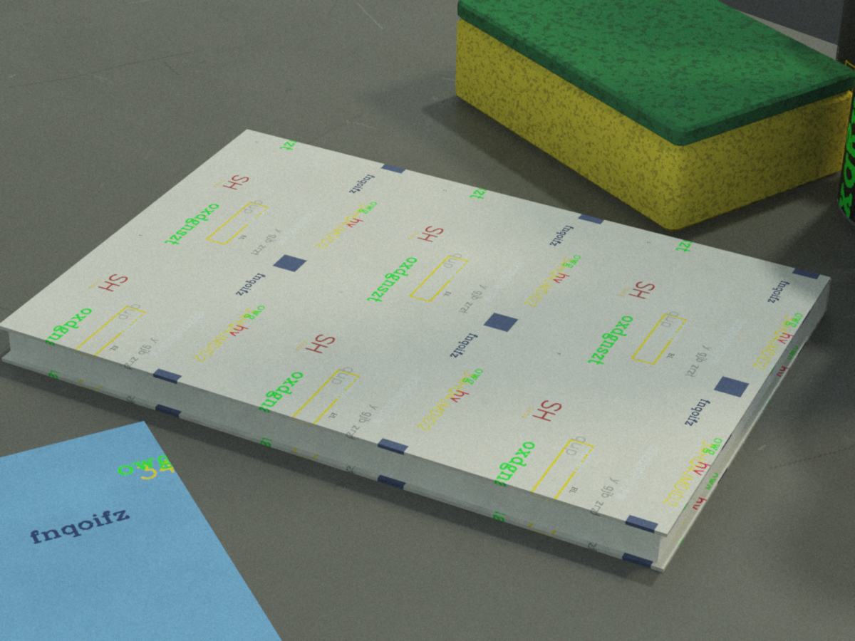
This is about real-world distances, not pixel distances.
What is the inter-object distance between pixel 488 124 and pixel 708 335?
0.151m

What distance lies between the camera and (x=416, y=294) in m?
0.536

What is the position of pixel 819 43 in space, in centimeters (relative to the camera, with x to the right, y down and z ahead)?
(13.7, -9.7, 70.2)

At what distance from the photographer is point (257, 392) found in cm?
49.6

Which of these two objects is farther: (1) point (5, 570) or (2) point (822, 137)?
(2) point (822, 137)

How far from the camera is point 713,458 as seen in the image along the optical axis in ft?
1.562

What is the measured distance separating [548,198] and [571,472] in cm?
15.3

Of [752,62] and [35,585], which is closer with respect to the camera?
[35,585]

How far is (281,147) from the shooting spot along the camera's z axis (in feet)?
1.987

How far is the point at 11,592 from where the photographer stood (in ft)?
1.367

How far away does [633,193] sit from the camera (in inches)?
23.41

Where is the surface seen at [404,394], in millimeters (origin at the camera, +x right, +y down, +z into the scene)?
(-6, 18, 496)

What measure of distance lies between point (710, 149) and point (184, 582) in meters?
0.231

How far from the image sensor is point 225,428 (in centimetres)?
50.0

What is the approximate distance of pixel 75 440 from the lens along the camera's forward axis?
0.462 metres

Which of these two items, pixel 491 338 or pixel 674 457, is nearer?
pixel 674 457

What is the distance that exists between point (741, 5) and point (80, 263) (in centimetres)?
240.8

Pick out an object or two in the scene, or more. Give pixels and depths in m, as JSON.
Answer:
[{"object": "book", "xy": [434, 339], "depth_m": 0.518}]
